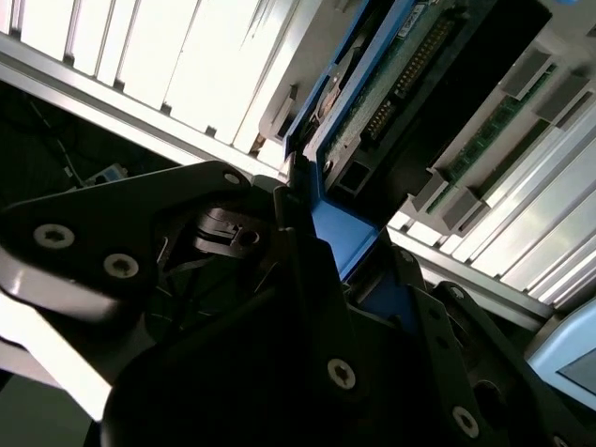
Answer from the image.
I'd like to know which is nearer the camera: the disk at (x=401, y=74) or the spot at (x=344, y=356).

the spot at (x=344, y=356)

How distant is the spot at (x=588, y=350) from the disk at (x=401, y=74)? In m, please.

0.425m

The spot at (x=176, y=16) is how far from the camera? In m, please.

0.267m

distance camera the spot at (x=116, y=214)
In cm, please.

7.8cm

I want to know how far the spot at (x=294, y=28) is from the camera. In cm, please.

27.0cm

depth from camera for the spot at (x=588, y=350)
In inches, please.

15.2in

